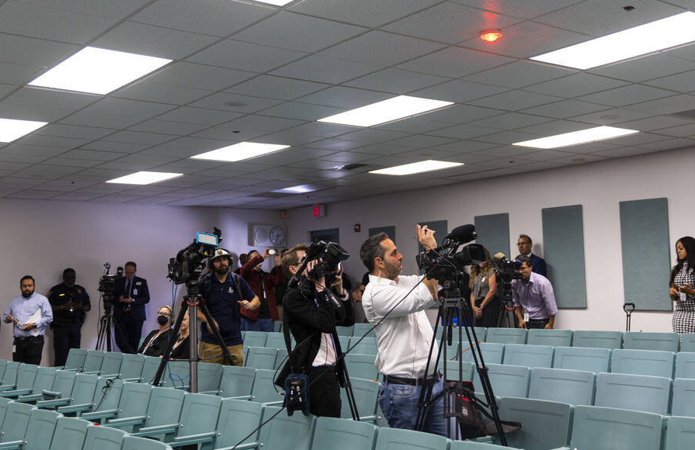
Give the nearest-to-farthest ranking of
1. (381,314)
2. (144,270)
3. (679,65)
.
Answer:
(381,314) < (679,65) < (144,270)

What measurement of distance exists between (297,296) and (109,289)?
899cm

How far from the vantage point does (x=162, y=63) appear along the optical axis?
5.15 metres

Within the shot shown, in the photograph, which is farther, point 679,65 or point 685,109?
point 685,109

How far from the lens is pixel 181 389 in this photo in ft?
17.7

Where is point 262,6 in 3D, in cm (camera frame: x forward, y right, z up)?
(413, -49, 126)

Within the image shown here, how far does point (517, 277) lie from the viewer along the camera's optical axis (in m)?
8.79

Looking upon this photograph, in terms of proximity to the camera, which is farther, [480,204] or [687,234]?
[480,204]

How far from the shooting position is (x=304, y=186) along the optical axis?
458 inches

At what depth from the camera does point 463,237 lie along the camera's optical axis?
3.85 metres

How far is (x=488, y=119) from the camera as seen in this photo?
7.20m

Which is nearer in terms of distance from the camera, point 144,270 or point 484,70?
point 484,70

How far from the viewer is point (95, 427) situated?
12.6 feet

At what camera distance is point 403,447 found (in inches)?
129

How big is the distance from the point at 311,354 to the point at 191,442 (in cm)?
94

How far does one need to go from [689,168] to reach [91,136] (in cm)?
702

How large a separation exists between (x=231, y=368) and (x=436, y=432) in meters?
2.51

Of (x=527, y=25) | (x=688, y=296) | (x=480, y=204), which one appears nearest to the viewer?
(x=527, y=25)

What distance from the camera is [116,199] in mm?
12514

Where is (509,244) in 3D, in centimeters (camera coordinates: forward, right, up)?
(1093, 245, -28)

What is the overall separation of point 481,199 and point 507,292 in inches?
173

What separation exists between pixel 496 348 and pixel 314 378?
10.5 feet

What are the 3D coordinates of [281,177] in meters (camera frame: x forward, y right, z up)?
(10.51, -0.96, 0.70)
